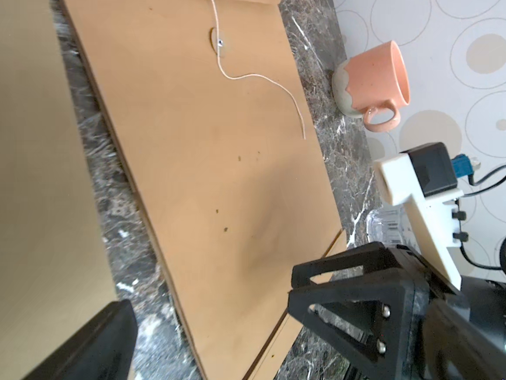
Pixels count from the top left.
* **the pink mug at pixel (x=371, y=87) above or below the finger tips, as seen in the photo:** above
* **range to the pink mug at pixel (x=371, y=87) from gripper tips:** 36.8 centimeters
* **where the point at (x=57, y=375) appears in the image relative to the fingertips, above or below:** below
